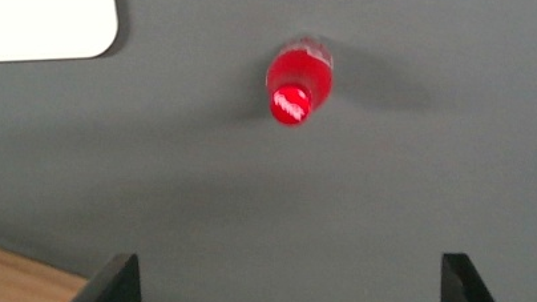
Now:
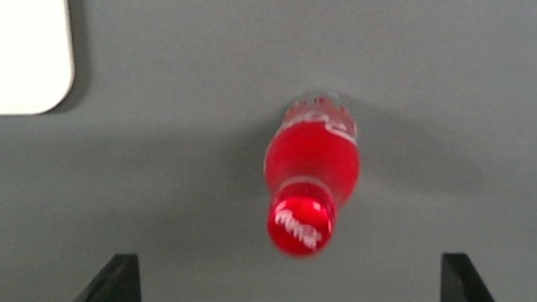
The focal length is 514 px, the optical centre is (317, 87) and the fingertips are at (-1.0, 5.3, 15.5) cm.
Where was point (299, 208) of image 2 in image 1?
[290, 95]
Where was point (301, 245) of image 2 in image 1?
[291, 117]
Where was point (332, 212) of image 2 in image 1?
[310, 98]
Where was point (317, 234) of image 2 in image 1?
[301, 110]
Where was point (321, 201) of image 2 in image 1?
[304, 92]
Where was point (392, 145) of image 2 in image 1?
[360, 73]
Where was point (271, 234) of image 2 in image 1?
[272, 111]
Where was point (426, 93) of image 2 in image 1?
[385, 34]
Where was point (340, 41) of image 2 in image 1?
out of view
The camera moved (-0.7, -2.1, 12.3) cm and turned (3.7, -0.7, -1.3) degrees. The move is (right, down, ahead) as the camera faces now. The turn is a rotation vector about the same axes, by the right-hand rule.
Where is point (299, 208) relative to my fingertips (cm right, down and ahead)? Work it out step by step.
Match in image 1: (290, 95)
Lens distortion: small
Without the rotation = (290, 95) rotated by (-3.7, 0.7, 1.3) degrees = (296, 128)
Disparity in y = 128 − 208 = -80 px
Pixels from centre = 128 − 87 = 41 px
Depth = (focal length × move down − pixels from centre × move ahead) / disparity = (514 × (-2.1) − 41 × 12.3) / (-80) = (-1079.4 − 504.3) / (-80) = -1583.7 / (-80) = 19.8 cm
Right of the camera = (x − centre x) × depth / focal length = (299 − 317) × 19.8 / 514 = -0.7 cm
Down from the camera = (y − centre y) × depth / focal length = (208 − 87) × 19.8 / 514 = 4.7 cm
From the fingertips = (right, down, depth) − fingertips = (-0.7, 4.7, 19.8) − (-1.0, 5.3, 15.5) = (0.3, -0.6, 4.3) cm
Is that point where the fingertips would close? no
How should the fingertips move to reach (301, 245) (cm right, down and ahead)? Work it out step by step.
Match in image 1: (291, 117)
Lens distortion: small
Without the rotation = (291, 117) rotated by (-3.7, 0.7, 1.3) degrees = (296, 150)
Disparity in y = 150 − 245 = -95 px
Pixels from centre = 150 − 87 = 63 px
Depth = (focal length × move down − pixels from centre × move ahead) / disparity = (514 × (-2.1) − 63 × 12.3) / (-95) = (-1079.4 − 774.9) / (-95) = -1854.3 / (-95) = 19.5 cm
Right of the camera = (x − centre x) × depth / focal length = (301 − 317) × 19.5 / 514 = -0.6 cm
Down from the camera = (y − centre y) × depth / focal length = (245 − 87) × 19.5 / 514 = 6.0 cm
From the fingertips = (right, down, depth) − fingertips = (-0.6, 6.0, 19.5) − (-1.0, 5.3, 15.5) = (0.4, 0.7, 4.0) cm
Is that point where the fingertips would close? no
